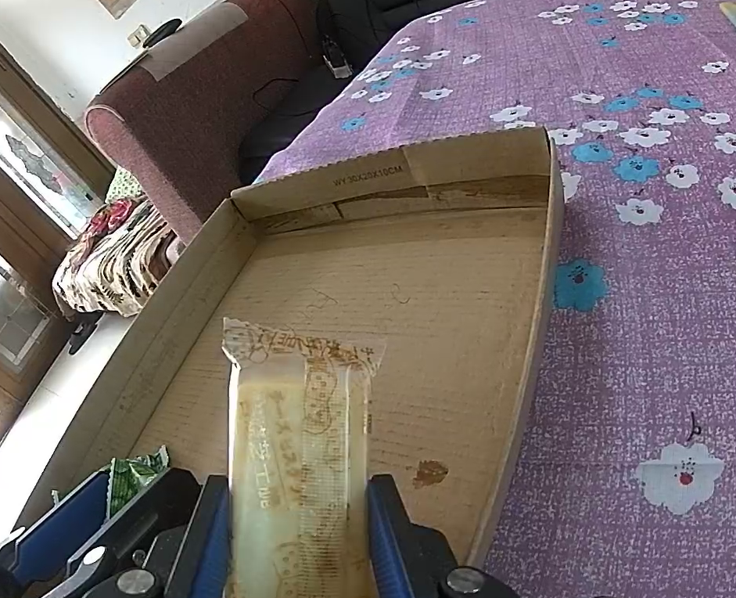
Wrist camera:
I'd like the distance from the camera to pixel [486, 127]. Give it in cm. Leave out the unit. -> 28.4
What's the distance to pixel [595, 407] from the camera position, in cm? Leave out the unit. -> 14.0
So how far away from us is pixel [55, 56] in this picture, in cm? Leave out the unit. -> 225.9
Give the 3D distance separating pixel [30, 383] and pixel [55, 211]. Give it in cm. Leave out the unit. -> 113.3
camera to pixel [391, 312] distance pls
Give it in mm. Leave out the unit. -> 210
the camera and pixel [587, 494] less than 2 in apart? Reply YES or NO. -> NO
